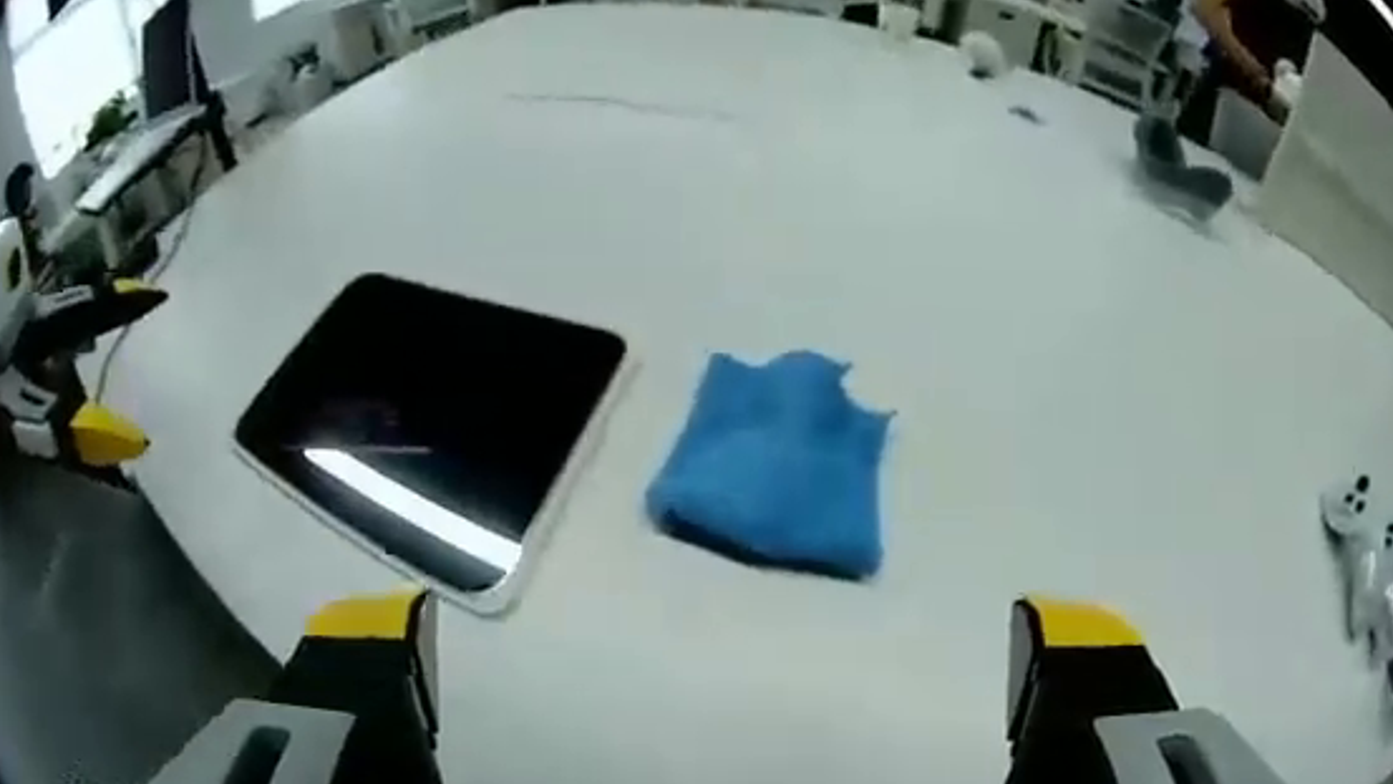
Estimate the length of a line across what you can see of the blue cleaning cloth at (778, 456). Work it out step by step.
Actual size: about 9.4 cm
Opposite edges: (680, 441), (881, 473)
Size in pixels = sqrt((881 - 680)^2 + (473 - 441)^2) = 204 px
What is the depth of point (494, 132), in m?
0.500
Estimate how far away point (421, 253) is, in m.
0.355
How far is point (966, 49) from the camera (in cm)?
75.2
